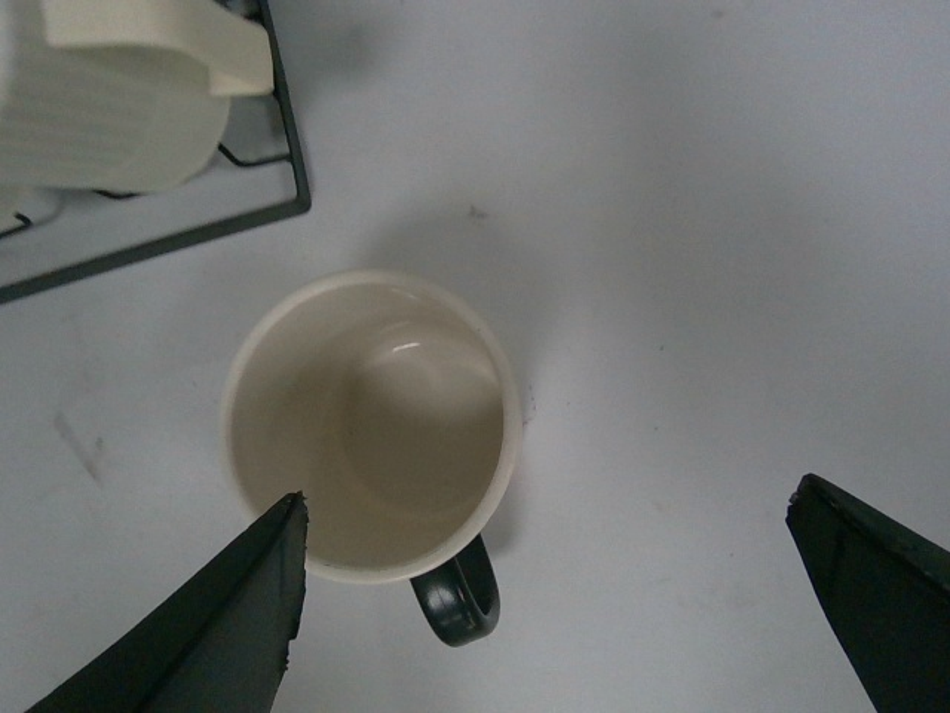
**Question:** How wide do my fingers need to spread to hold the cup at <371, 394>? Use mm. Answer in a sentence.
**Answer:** Width-wise, the cup at <371, 394> comes in at 89 mm.

